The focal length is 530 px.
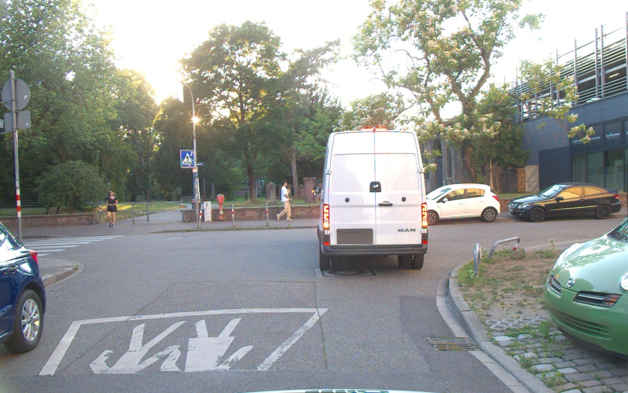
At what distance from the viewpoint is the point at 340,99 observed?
223ft

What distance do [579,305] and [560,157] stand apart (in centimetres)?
3389

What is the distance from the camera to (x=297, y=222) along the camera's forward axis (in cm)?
2380

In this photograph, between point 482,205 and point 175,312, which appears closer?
point 175,312

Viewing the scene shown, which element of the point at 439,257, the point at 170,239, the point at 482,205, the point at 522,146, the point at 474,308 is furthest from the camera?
the point at 522,146

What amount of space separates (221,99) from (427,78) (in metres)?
21.2

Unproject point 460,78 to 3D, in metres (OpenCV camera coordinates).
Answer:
(7.31, -5.68, 27.35)

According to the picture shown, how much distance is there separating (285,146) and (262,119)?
5.04m

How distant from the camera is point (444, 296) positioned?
312 inches

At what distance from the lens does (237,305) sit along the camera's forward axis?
725 cm

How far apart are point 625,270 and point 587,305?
1.38ft

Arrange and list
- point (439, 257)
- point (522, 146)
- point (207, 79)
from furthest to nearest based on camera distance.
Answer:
point (207, 79), point (522, 146), point (439, 257)

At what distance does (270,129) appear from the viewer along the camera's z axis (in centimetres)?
4009

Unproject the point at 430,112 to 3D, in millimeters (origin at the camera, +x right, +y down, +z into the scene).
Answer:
(5001, -3462, 23628)

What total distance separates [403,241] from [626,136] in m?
24.5

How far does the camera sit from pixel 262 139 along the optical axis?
4001 cm

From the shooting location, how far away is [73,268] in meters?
11.3

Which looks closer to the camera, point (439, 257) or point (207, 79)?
point (439, 257)

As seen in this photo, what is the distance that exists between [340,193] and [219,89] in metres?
34.4

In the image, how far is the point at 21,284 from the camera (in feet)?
16.9

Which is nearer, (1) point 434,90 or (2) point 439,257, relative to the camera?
(2) point 439,257

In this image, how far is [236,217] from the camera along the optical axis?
25.8 metres

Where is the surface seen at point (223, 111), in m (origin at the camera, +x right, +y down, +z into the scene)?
(-9.22, -7.53, 50.89)
